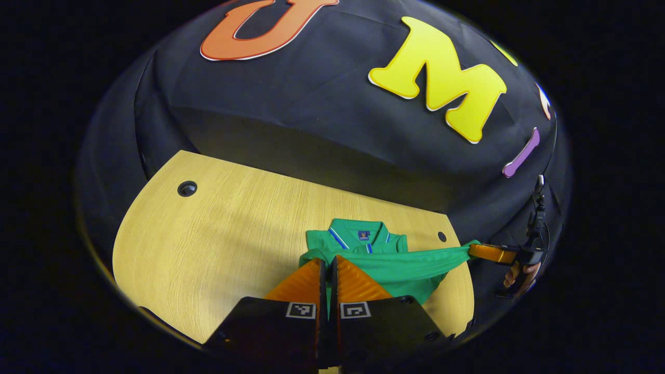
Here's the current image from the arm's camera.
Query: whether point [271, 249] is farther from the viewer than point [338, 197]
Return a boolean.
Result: False
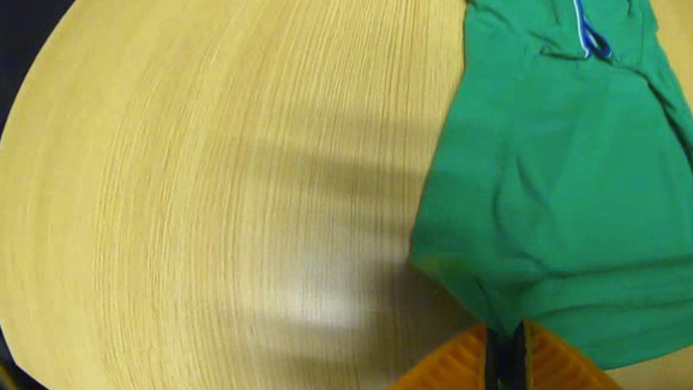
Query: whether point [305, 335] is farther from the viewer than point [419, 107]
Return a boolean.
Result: False
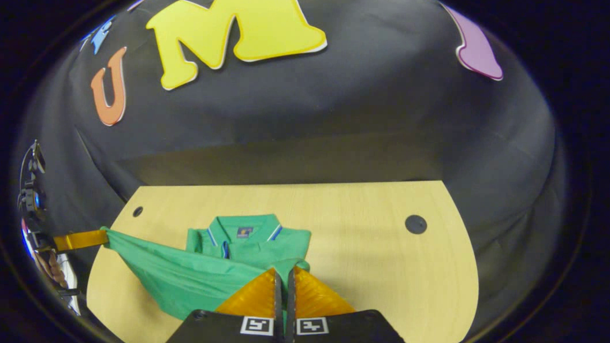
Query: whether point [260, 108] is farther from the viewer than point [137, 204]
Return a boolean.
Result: False
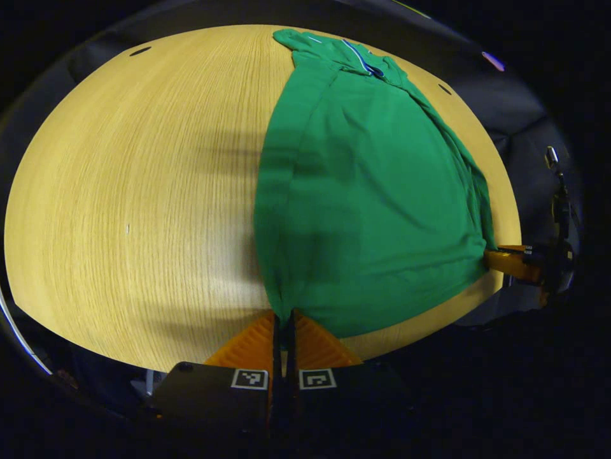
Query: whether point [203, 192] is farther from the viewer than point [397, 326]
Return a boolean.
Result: False
